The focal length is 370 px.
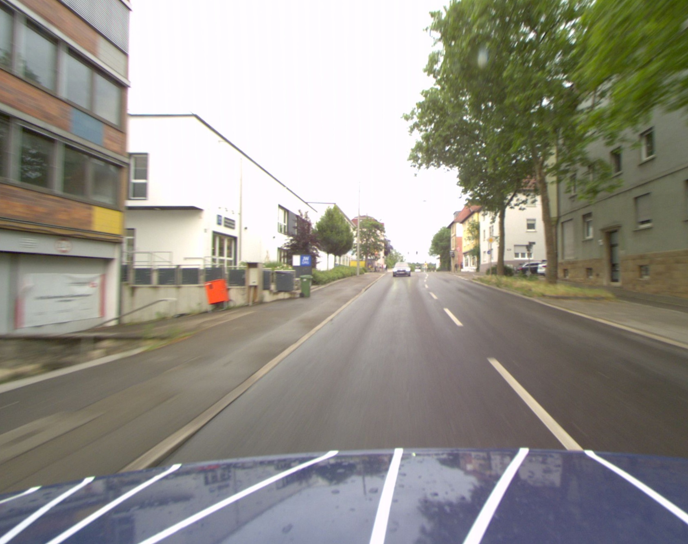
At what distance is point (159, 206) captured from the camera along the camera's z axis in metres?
22.3

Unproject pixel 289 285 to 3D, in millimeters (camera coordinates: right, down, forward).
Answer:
(-2121, 563, 16069)

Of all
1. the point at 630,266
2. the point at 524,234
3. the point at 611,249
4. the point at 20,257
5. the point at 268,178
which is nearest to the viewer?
the point at 20,257

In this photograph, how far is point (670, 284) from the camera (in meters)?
13.8

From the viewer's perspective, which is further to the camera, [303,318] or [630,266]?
[630,266]

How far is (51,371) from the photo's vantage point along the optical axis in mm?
8595

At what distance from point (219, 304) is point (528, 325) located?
11.9 m

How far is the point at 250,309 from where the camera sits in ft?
49.2

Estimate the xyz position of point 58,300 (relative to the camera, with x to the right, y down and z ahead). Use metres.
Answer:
(-9.84, 0.99, 14.87)

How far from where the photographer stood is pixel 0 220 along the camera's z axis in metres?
12.3

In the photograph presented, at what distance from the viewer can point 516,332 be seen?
785 cm

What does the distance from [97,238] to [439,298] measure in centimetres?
1350

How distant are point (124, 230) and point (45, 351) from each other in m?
9.49

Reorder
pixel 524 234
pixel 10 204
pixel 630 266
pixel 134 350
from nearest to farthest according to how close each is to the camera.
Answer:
pixel 134 350 → pixel 10 204 → pixel 630 266 → pixel 524 234

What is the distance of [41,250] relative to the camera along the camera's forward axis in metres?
13.8

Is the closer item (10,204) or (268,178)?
(10,204)

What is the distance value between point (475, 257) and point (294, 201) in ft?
90.6

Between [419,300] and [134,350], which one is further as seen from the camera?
[419,300]

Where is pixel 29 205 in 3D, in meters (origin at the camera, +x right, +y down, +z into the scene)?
(-9.55, -2.09, 13.17)

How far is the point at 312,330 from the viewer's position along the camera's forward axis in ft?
30.6

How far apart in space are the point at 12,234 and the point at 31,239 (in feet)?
1.90

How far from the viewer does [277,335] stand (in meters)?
8.73

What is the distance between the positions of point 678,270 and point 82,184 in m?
24.9
